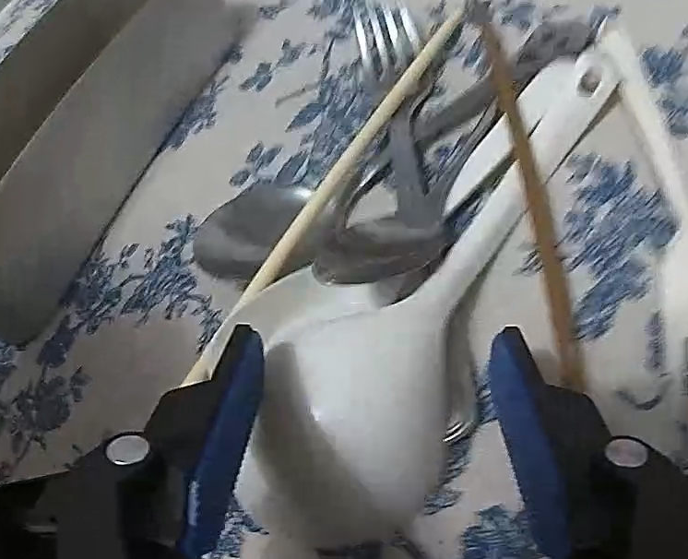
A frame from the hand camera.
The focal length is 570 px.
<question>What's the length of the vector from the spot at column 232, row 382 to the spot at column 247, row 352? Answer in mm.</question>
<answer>12 mm</answer>
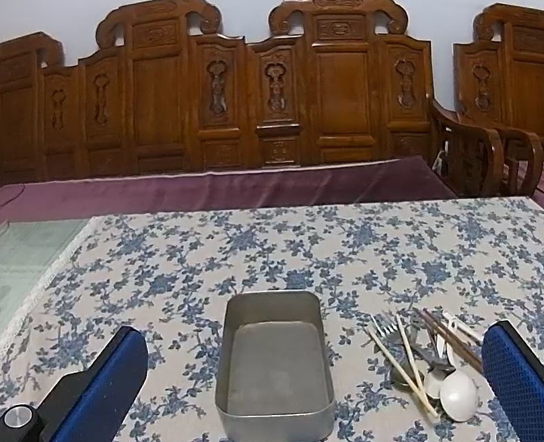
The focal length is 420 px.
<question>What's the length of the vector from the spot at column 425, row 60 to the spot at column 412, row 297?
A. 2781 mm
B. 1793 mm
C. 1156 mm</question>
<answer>C</answer>
